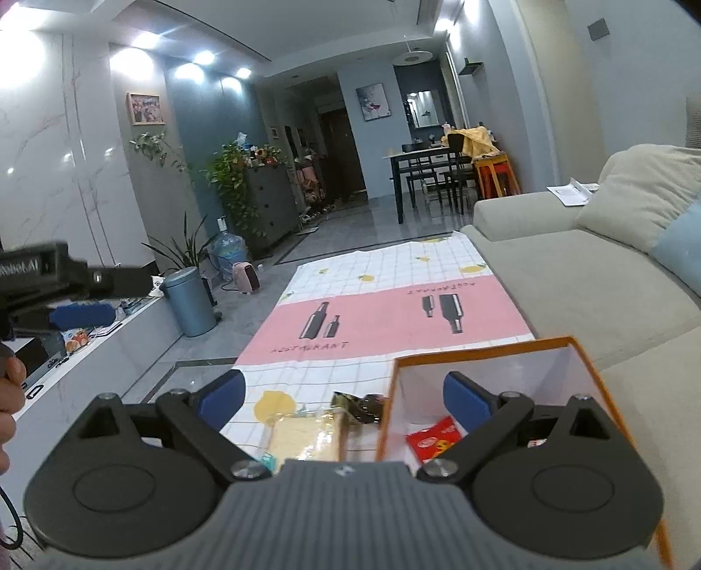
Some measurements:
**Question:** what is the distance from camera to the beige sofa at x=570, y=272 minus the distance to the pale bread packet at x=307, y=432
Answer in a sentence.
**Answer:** Depth-wise, the beige sofa at x=570, y=272 exceeds the pale bread packet at x=307, y=432 by 0.25 m.

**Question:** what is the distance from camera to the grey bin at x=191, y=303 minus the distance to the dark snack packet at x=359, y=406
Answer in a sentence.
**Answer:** Depth-wise, the grey bin at x=191, y=303 exceeds the dark snack packet at x=359, y=406 by 1.41 m.

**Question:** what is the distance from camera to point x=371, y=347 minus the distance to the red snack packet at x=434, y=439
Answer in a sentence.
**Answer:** Depth-wise, point x=371, y=347 exceeds the red snack packet at x=434, y=439 by 0.25 m.

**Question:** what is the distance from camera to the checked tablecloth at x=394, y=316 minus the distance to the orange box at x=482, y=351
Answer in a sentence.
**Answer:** Depth-wise, the checked tablecloth at x=394, y=316 exceeds the orange box at x=482, y=351 by 0.36 m.

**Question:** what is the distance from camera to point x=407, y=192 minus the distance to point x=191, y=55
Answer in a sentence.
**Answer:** Depth-wise, point x=407, y=192 exceeds point x=191, y=55 by 1.93 m.

